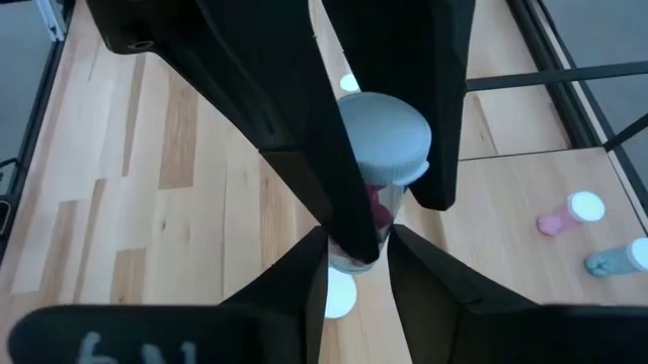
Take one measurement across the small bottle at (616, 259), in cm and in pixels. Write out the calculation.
Actual span: about 2.5 cm
Opposite edges: (615, 247), (619, 274)
Span in the image = sqrt((619 - 615)^2 + (274 - 247)^2) = 27 px
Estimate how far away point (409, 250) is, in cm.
8.4
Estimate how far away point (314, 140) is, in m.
0.07
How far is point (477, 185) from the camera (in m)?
0.35
